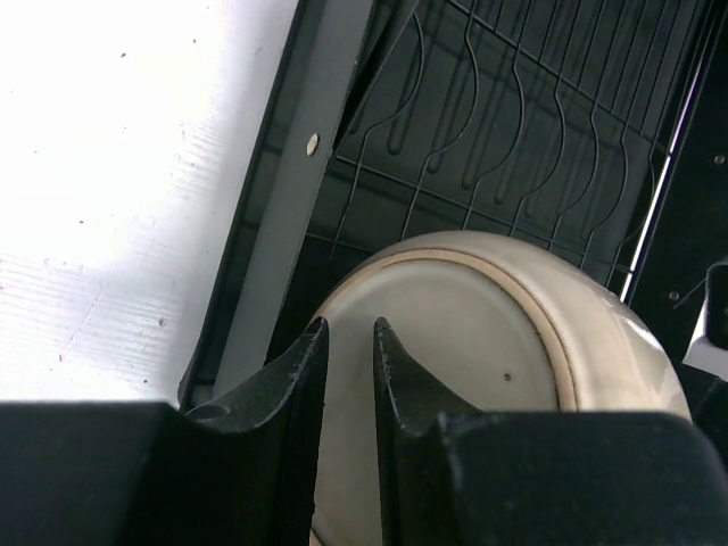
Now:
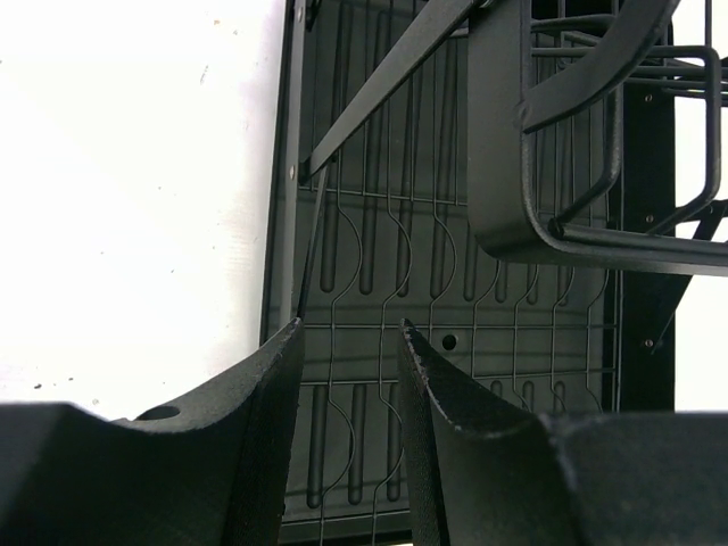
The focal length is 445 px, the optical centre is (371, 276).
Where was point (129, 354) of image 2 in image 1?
[26, 146]
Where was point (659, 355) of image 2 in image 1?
[681, 312]
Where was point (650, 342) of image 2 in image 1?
[675, 295]
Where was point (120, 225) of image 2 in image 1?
out of view
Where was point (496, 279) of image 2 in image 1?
[532, 188]
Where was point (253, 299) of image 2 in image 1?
[236, 122]
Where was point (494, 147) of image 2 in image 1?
moved
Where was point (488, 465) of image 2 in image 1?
on the gripper
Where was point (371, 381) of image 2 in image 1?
hidden
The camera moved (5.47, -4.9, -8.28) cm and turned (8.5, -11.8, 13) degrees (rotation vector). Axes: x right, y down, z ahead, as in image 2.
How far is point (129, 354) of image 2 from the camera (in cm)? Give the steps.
In image 1: (26, 146)
Lens distortion: small
With the camera's turn undone = (26, 146) rotated by (-8.5, 11.8, -13) degrees = (148, 286)
Disparity in y = 286 - 354 = -68 px
Pixels from centre = 286 - 276 = 10 px
Depth = (focal length × move down - pixels from centre × move ahead) / disparity = (445 × (-4.9) - 10 × (-8.28)) / (-68) = (-2180.5 - (-82.8)) / (-68) = -2097.7 / (-68) = 30.8 cm
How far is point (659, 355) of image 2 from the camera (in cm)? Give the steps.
In image 1: (681, 312)
Lens distortion: small
With the camera's turn undone = (681, 312) rotated by (-8.5, 11.8, -13) degrees = (856, 295)
Disparity in x = 856 - 659 = 197 px
Pixels from centre = 856 - 371 = 485 px
Depth = (focal length × move right - pixels from centre × move ahead) / disparity = (445 × 5.47 - 485 × (-8.28)) / 197 = (2434.15 - (-4015.8)) / 197 = 6449.95 / 197 = 32.7 cm
